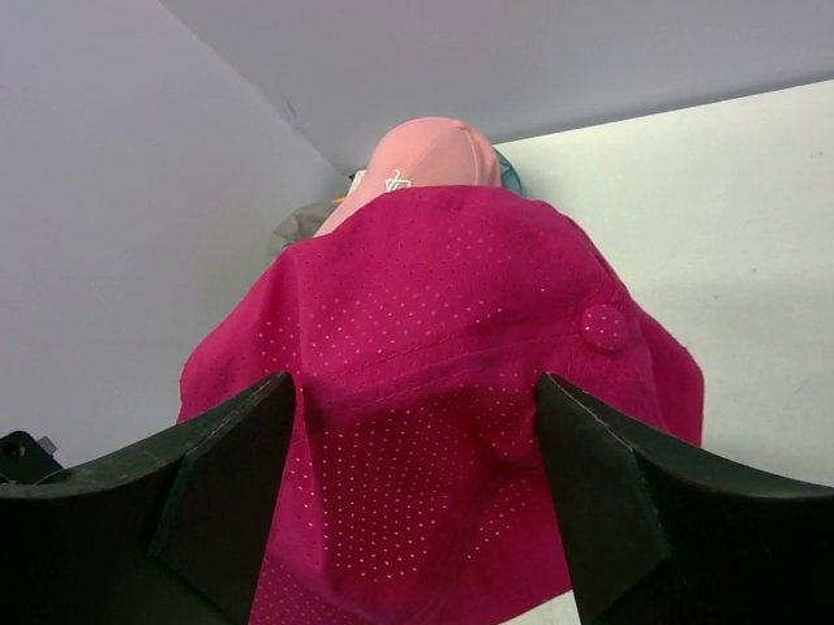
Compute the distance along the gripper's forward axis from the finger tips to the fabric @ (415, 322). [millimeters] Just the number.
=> 10
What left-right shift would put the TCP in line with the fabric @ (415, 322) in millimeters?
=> right 3
